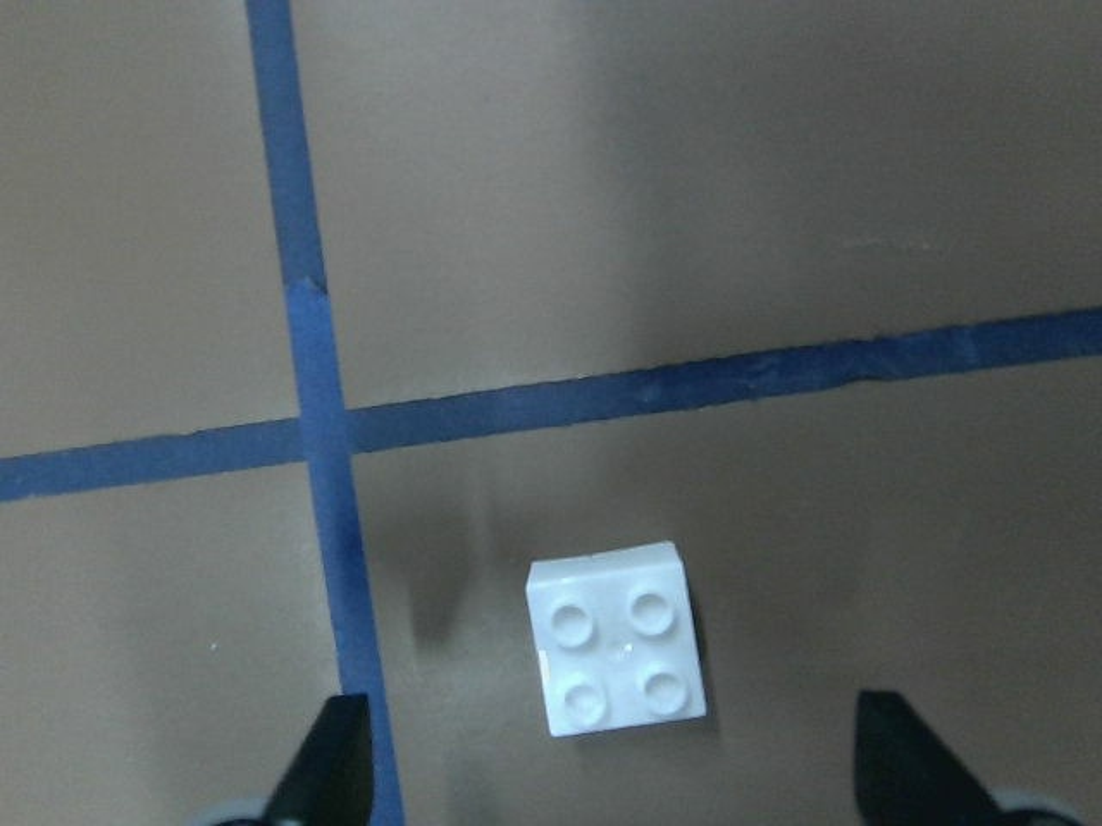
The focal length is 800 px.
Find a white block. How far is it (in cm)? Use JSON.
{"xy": [613, 635], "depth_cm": 16.8}
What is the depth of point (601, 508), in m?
0.185
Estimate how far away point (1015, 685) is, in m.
0.182
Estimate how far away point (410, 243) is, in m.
0.183
